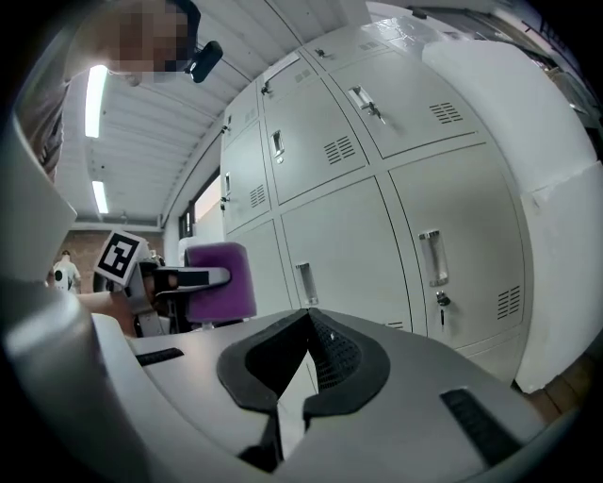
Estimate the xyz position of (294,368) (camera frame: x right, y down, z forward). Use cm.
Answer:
(-0.8, 9.3, 8.3)

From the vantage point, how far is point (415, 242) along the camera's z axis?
234 mm

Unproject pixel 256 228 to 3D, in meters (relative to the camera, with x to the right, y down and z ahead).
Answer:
(-0.156, -0.037, 0.445)

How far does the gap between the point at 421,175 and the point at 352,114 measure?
23.6 centimetres

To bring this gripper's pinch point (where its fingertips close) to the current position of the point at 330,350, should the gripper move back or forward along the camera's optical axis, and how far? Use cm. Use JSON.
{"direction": "back", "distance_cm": 3.0}

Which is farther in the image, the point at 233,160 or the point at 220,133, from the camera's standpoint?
the point at 220,133

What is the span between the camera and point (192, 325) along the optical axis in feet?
0.496

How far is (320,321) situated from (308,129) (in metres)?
0.462

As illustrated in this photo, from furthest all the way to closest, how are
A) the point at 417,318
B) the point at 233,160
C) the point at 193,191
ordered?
the point at 193,191
the point at 233,160
the point at 417,318

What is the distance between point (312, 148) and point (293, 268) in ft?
1.079

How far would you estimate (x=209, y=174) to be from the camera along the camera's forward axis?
2.162 m

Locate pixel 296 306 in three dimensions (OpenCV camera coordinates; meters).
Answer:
(-0.024, 0.180, 0.367)

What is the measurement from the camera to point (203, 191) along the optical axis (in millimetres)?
2467

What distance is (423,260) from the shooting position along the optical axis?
225 mm

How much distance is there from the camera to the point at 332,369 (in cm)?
7.0

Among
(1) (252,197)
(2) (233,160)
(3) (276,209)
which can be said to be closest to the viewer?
(3) (276,209)

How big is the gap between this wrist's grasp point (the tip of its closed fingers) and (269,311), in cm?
37.2

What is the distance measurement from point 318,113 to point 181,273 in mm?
500

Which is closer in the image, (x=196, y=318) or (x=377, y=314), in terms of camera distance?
(x=196, y=318)

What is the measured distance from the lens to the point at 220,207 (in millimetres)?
518

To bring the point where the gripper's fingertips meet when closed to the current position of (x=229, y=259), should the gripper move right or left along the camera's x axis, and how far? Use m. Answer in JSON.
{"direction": "left", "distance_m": 0.111}

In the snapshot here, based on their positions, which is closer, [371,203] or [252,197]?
[371,203]

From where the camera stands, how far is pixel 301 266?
0.359m

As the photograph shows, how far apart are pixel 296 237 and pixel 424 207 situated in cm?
29.7

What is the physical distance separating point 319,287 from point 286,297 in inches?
4.38

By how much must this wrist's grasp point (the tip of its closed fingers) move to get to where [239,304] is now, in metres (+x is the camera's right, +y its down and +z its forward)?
(-0.093, 0.045, 0.089)

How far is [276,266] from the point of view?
402mm
